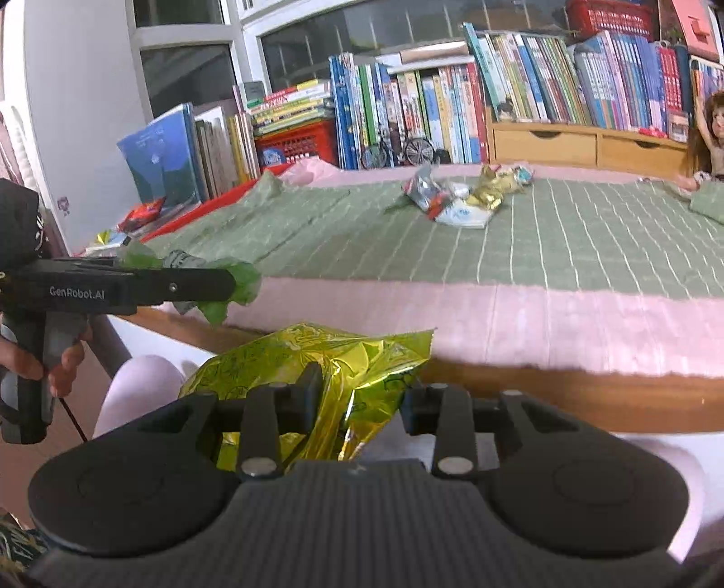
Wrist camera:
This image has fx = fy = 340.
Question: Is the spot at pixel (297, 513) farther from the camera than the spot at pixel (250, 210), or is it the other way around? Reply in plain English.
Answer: Of the two, the spot at pixel (297, 513) and the spot at pixel (250, 210), the farther is the spot at pixel (250, 210).

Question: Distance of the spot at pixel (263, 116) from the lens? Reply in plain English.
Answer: The camera sees the spot at pixel (263, 116) at a depth of 30.8 inches.

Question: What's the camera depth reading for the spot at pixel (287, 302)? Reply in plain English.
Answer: The picture puts the spot at pixel (287, 302) at a depth of 11.8 inches.

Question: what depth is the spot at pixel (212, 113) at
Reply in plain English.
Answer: The z-distance from the camera to the spot at pixel (212, 113) is 26.5 inches.

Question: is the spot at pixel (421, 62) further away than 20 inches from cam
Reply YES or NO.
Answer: YES

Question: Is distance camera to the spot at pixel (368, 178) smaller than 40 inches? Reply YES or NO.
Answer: YES

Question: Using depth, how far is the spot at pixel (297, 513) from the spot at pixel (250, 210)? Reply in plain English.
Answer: Straight-line distance, the spot at pixel (297, 513) to the spot at pixel (250, 210): 22.1 inches.

